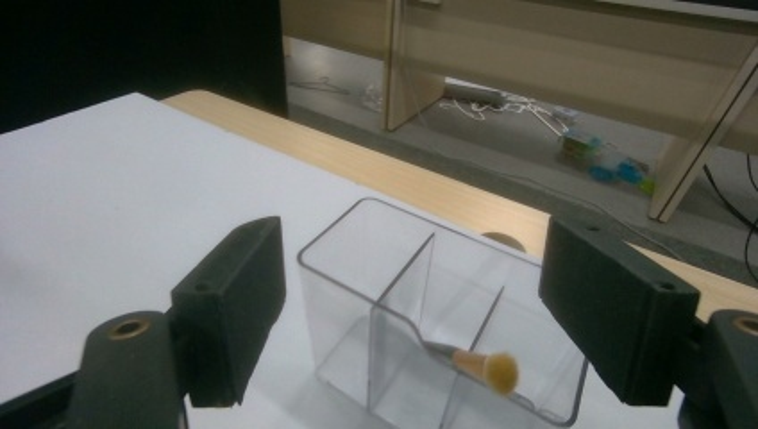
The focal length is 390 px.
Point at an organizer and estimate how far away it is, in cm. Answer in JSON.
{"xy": [412, 285], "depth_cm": 19.6}
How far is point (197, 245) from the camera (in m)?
0.324
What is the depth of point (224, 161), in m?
0.423
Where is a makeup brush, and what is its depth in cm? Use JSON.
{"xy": [501, 369], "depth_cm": 11.0}
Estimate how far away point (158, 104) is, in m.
0.527
